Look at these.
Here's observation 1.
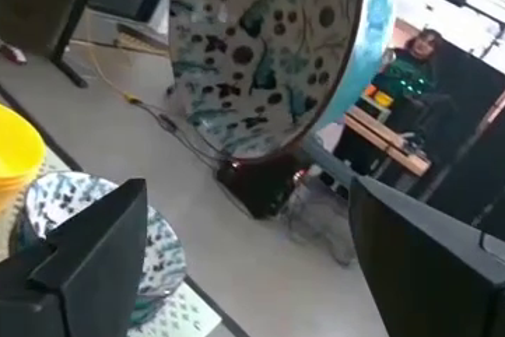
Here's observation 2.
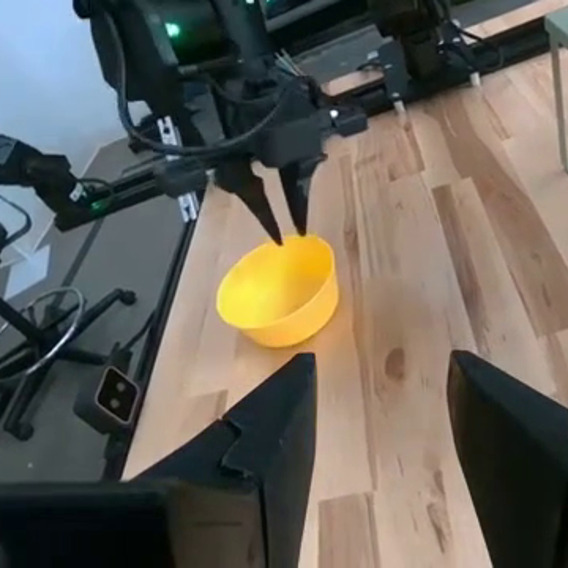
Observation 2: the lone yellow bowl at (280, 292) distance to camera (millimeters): 518
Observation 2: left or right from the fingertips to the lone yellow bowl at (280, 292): left
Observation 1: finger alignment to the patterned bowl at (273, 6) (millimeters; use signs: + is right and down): +20, -29
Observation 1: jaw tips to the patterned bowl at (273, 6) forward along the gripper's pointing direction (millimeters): 131
